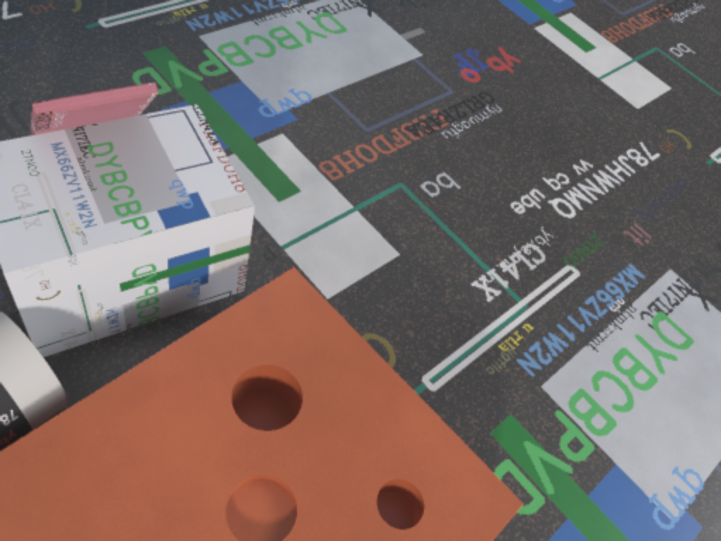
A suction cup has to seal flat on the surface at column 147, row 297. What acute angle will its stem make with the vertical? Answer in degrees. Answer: Around 90°.
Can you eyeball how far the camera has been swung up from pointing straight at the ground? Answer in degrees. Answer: Around 37°.
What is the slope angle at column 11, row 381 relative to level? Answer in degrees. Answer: Around 35°.
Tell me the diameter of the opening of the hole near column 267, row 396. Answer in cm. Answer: Around 3 cm.
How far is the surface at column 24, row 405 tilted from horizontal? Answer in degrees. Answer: Around 62°.
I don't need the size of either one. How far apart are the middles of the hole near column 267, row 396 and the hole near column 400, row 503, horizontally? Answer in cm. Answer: Around 6 cm.
